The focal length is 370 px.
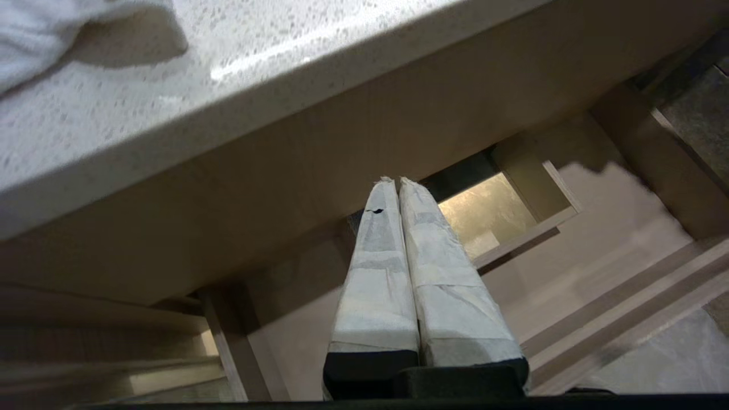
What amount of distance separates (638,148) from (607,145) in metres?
0.064

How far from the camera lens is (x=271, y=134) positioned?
10.31 inches

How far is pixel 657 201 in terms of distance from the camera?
79.6cm

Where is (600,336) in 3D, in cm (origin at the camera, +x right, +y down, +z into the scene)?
(40.7, 20.8, 60.9)

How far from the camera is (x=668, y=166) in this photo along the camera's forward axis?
745 mm

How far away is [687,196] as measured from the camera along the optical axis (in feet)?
2.401

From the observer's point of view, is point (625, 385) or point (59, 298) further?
point (625, 385)

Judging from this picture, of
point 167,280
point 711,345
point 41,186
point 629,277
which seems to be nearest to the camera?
point 41,186

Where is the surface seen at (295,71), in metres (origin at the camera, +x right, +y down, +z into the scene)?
(-0.038, -0.084, 0.217)

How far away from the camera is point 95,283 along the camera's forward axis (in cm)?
36.3

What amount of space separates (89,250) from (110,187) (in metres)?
0.100

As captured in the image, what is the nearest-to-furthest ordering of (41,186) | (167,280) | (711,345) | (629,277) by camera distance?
(41,186) < (167,280) < (629,277) < (711,345)

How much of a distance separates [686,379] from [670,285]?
464mm

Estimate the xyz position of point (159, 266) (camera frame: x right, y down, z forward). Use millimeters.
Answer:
(-215, 57, 396)

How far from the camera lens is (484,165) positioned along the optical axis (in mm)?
851

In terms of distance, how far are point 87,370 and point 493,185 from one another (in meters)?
0.783

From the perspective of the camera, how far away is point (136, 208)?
0.268 meters

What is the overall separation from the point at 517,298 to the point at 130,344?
26.73 inches

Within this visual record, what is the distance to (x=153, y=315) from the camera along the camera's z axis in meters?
0.532

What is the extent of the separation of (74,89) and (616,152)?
38.74 inches

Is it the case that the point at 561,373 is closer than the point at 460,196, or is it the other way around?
the point at 561,373

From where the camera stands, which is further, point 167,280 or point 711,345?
point 711,345

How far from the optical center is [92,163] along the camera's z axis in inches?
8.05
